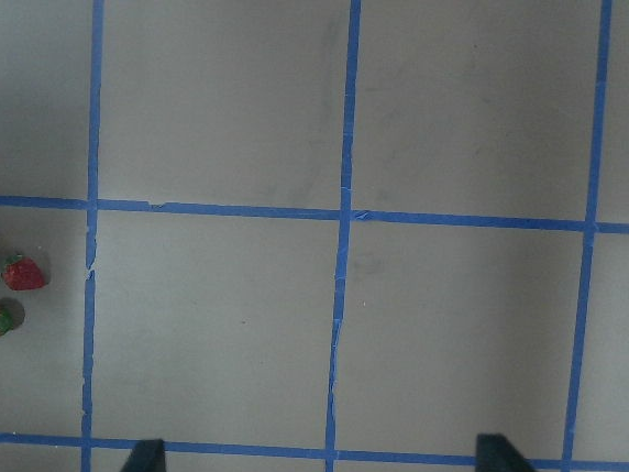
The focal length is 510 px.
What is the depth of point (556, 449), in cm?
50.4
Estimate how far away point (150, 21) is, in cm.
47.7
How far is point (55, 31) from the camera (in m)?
0.478
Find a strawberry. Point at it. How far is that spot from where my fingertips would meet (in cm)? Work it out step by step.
Where the fingertips would meet: at (317, 450), depth: about 16.0 cm
Strawberry: at (21, 274), depth: about 47.0 cm
Forward = object depth - fingertip depth = 47.0 - 16.0 = 31.0 cm
Right of the fingertips: about -24.9 cm
Down from the fingertips: about -5.0 cm
Total distance = sqrt(forward^2 + right^2 + down^2) = sqrt(31.0^2 + (-24.9)^2 + (-5.0)^2) = 40.1 cm
